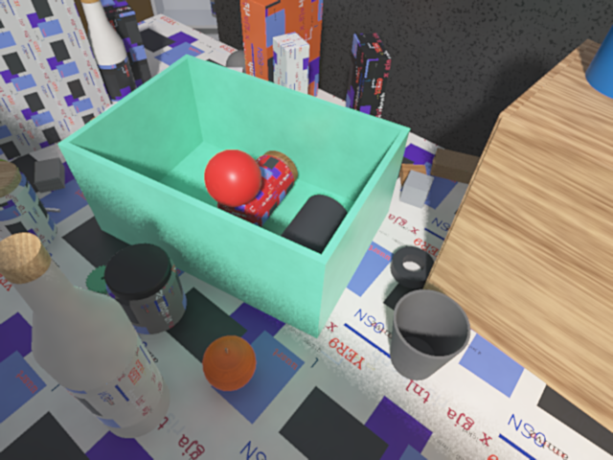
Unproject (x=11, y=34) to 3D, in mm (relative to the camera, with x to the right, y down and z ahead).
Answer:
(-447, -296, 661)

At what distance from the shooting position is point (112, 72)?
0.790m

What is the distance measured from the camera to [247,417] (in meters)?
0.513

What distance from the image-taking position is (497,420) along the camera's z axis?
1.705 ft

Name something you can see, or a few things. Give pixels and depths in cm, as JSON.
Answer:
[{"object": "bottle", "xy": [86, 342], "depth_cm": 34.7}, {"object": "box", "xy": [454, 166], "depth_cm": 76.4}, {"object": "jar", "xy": [146, 287], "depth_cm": 50.6}]

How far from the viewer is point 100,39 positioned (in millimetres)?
749

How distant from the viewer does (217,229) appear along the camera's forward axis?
0.507 m

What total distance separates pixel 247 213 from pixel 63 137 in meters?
0.434

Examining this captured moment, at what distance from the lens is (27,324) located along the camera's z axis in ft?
1.901

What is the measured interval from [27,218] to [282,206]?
36.7 centimetres

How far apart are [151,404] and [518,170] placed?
443 millimetres

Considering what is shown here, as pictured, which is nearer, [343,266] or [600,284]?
[600,284]

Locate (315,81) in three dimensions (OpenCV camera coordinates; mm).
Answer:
(19, -306, 904)

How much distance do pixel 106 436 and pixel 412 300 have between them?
0.384m

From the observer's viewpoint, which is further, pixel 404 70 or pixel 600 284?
pixel 404 70

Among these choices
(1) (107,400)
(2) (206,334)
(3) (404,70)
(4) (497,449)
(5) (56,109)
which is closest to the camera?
(1) (107,400)

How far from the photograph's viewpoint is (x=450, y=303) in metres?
0.515

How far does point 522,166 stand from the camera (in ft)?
1.341
